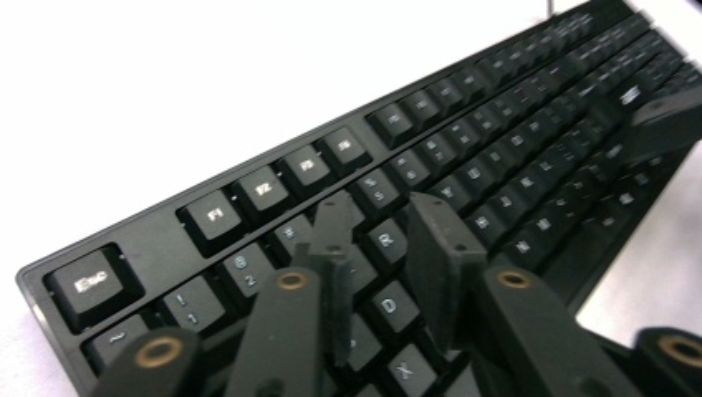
Question: I'd like the distance from the camera to the point at [17, 176]. (in inches)
Answer: ~4.9 in

Question: If I'm looking through this camera, how far away is the point at [507, 55] (inches)?
Answer: ~8.1 in

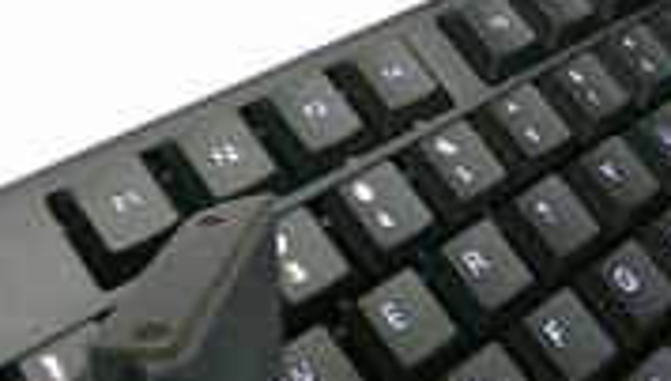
Question: I'd like the distance from the camera to the point at [397, 20]. (in inches)
Answer: ~6.7 in

Question: If I'm looking through this camera, how far away is the point at [522, 262] (inches)?
Answer: ~5.8 in

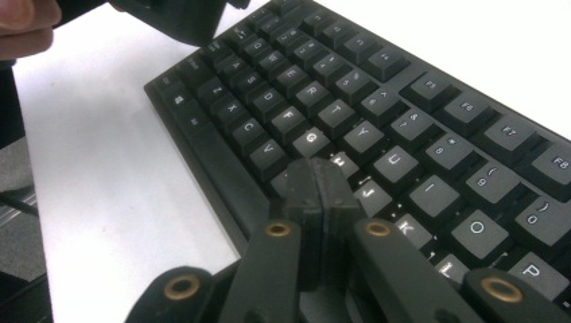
Question: I'd like the distance from the camera to the point at [213, 143]. (in inches)
Answer: ~6.0 in

Question: If I'm looking through this camera, how far away is the point at [212, 147] (inches)?
Answer: ~6.0 in

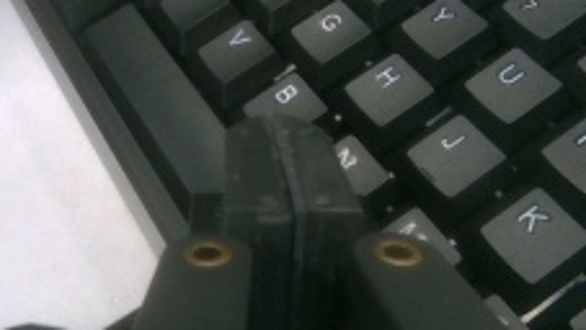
Question: I'd like the distance from the camera to the point at [404, 47]. (in inches)
Answer: ~4.9 in

Question: If I'm looking through this camera, how far away is the point at [19, 194] (inches)?
Answer: ~5.3 in

